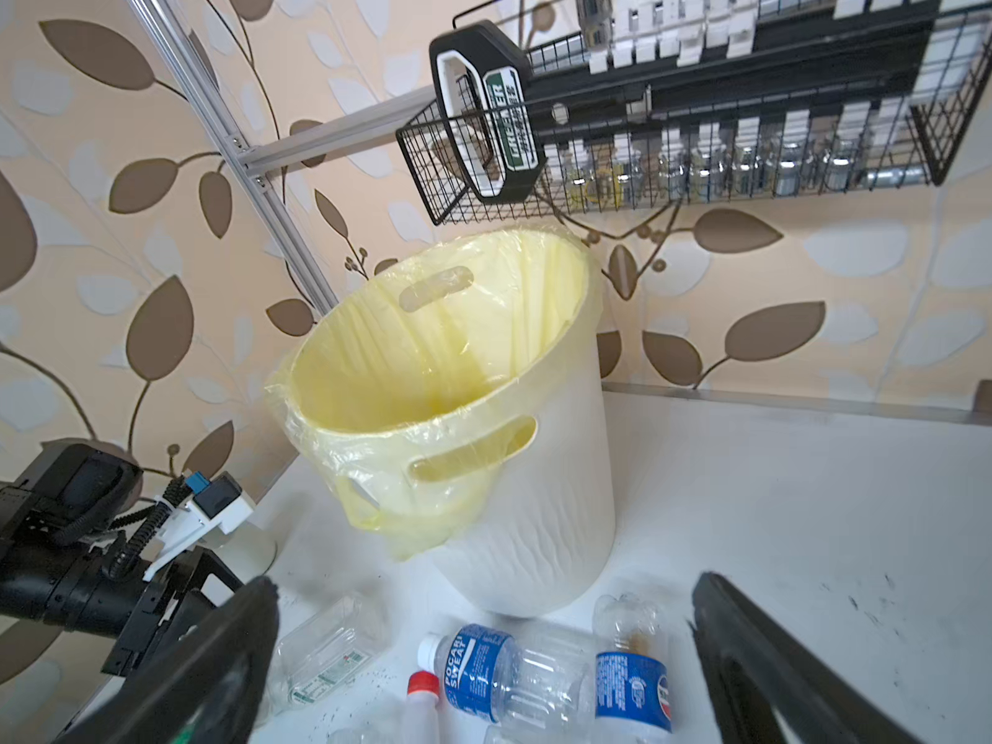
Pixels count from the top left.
**Question:** How far must you still advance to be level with the bottle at (627,621)?
**Answer:** about 16 centimetres

**Question:** What horizontal-and-vertical displacement aligns the gripper with the bottle at (627,621)?
**Answer:** right: 12 centimetres, down: 25 centimetres

